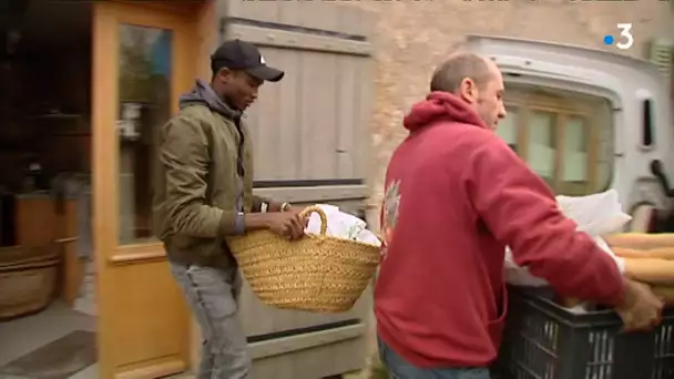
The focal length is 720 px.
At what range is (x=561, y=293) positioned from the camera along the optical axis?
5.50 ft

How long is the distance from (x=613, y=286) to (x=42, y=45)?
27.0 feet

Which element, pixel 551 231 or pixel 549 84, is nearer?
pixel 551 231

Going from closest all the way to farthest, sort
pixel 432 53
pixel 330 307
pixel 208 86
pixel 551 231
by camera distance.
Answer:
pixel 551 231
pixel 330 307
pixel 208 86
pixel 432 53

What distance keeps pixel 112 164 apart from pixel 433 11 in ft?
6.83

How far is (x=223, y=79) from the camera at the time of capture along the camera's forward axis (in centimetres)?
275

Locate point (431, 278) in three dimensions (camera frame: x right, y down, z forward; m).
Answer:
(0.24, 0.23, 1.83)

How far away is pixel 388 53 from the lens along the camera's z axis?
416cm

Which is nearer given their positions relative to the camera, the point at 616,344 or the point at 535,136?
the point at 616,344

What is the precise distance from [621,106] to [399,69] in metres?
1.67

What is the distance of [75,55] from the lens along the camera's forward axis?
28.6 feet

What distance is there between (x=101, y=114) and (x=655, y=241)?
2700 mm

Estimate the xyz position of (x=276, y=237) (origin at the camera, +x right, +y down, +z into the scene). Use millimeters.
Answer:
(-202, 161, 2393)

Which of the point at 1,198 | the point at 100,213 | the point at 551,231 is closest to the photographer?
the point at 551,231

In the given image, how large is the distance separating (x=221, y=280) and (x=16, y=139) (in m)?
5.78

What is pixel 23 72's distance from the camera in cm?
859

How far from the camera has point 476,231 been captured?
179cm

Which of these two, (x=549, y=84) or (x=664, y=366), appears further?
(x=549, y=84)

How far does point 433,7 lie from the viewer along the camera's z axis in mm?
4324

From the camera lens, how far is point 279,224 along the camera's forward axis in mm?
2348

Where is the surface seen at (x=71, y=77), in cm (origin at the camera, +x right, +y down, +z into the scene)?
(-318, -135, 858)

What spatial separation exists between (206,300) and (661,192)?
11.5 feet

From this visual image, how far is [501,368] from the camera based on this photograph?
2.01 meters
